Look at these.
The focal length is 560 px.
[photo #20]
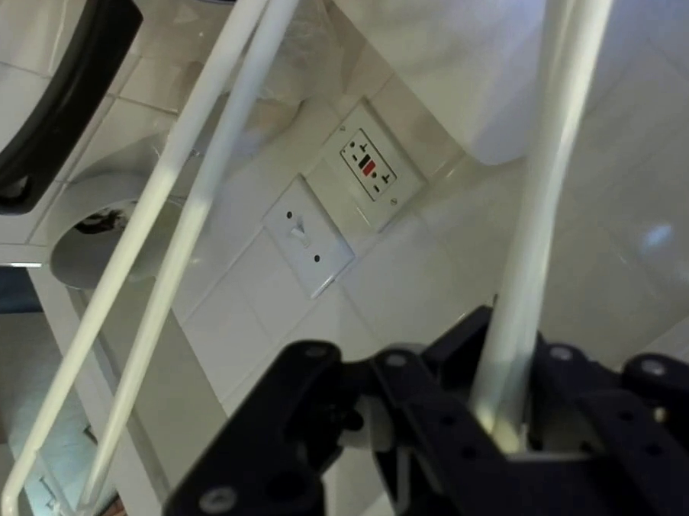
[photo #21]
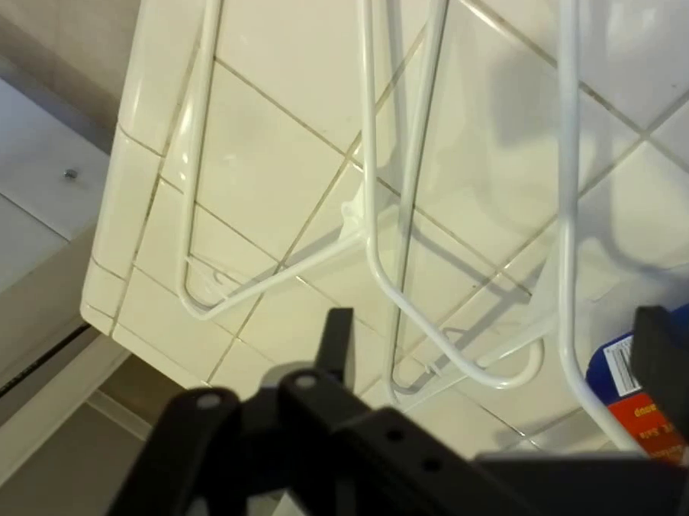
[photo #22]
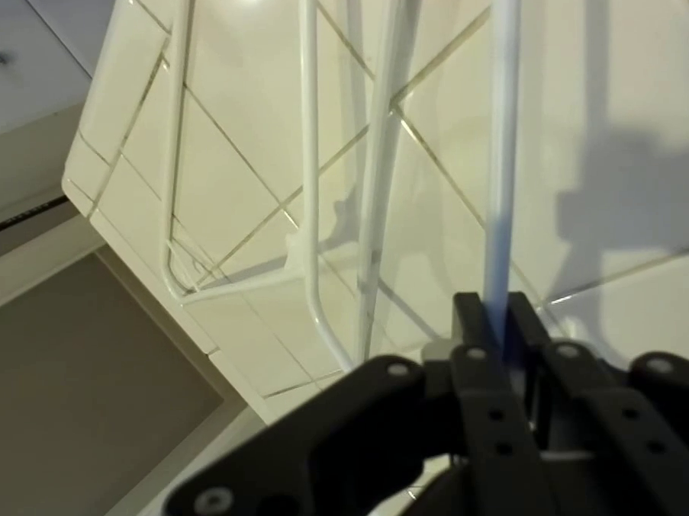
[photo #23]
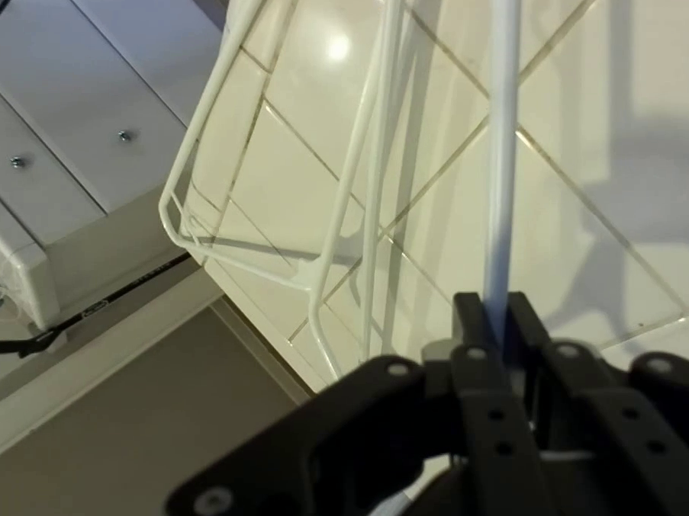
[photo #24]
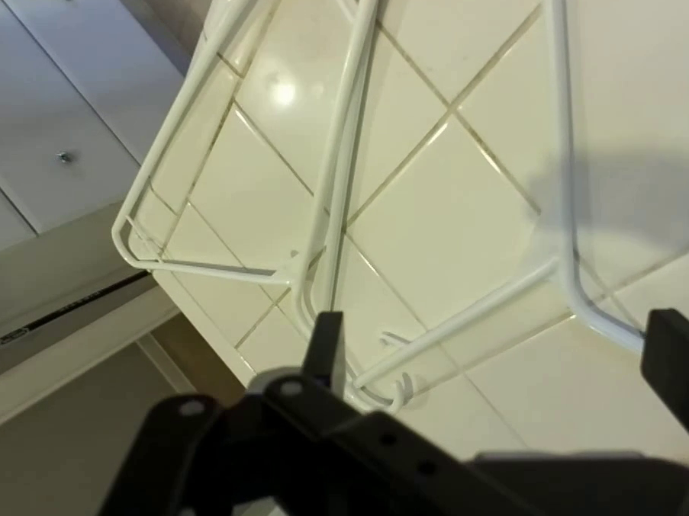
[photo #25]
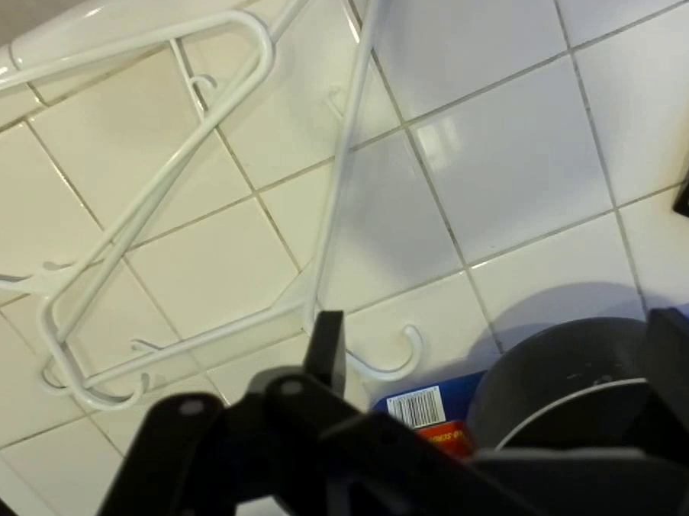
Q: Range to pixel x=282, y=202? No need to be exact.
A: Around 40 centimeters.
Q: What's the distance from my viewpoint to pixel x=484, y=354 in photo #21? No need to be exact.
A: I'd say 38 centimeters.
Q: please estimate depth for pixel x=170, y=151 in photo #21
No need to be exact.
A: Estimated at 39 centimeters.
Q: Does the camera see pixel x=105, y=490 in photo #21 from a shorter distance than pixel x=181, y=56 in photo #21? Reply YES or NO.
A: NO
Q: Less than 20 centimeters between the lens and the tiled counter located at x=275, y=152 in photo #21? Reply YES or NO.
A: NO
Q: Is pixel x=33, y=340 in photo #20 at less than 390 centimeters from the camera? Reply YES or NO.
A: YES
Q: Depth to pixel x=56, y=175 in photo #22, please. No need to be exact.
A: Approximately 168 centimeters.
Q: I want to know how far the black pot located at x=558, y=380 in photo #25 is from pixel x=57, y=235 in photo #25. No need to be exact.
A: It's about 35 centimeters.
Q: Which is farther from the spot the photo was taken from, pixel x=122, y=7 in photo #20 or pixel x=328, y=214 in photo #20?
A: Pixel x=328, y=214 in photo #20 is further away.
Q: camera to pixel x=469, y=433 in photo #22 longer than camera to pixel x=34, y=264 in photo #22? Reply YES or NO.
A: NO
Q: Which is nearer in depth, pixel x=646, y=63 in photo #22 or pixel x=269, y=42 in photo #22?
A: Looks like pixel x=646, y=63 in photo #22.
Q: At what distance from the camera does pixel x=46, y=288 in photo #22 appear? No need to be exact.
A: Depth: 287 centimeters.
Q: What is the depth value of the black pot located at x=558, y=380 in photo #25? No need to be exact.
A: Close to 30 centimeters.
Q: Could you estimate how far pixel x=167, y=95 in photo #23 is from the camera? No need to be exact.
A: 157 centimeters from the camera.
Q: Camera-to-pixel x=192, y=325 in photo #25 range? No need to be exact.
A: Around 44 centimeters.
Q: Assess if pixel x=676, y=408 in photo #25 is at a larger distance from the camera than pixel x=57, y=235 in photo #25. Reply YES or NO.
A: NO
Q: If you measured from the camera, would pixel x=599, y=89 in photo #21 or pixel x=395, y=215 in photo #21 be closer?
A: Pixel x=599, y=89 in photo #21 sits closer.
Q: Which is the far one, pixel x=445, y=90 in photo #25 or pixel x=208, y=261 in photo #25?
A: pixel x=208, y=261 in photo #25
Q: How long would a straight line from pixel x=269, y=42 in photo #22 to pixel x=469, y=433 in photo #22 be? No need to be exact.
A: Best guess: 23 centimeters.
